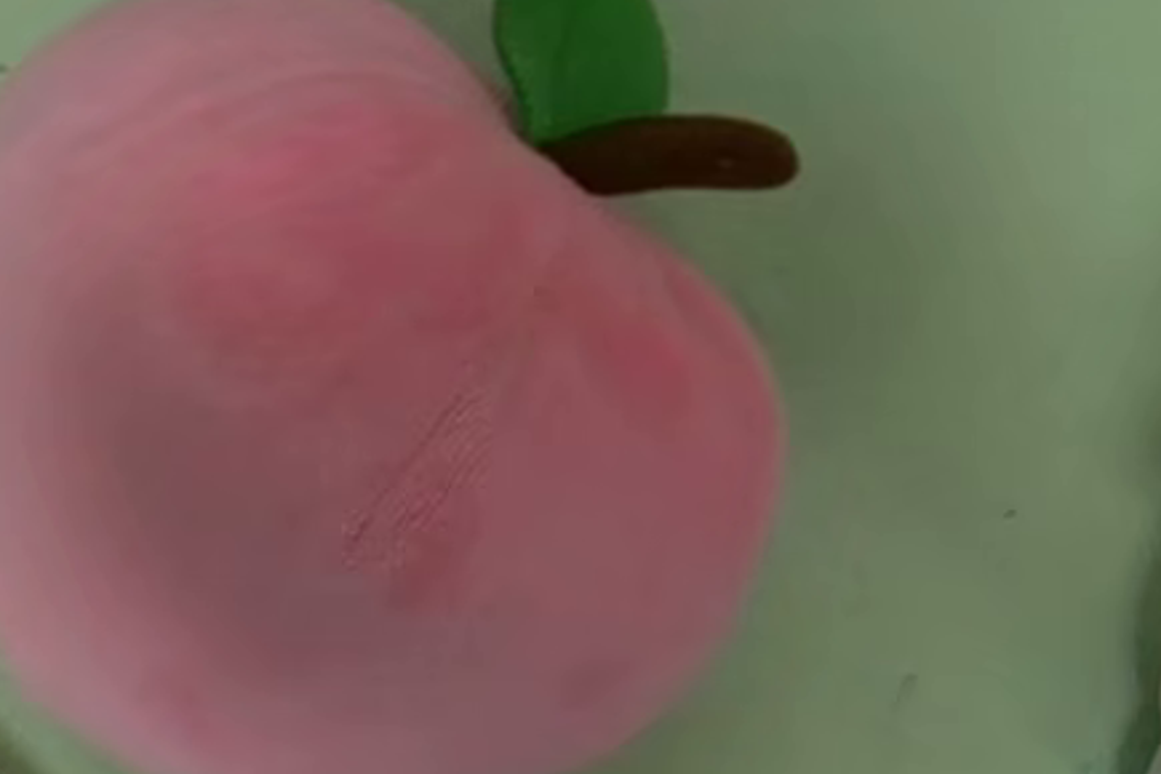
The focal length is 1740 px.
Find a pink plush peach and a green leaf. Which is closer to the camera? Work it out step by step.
Pink plush peach: pixel (356, 409), depth ≈ 20.1 cm
Green leaf: pixel (583, 49), depth ≈ 24.2 cm
Comparison: 20.1 < 24.2
Closer to the camera: pink plush peach
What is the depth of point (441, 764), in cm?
22.2
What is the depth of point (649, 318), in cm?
21.4
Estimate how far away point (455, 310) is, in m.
0.202
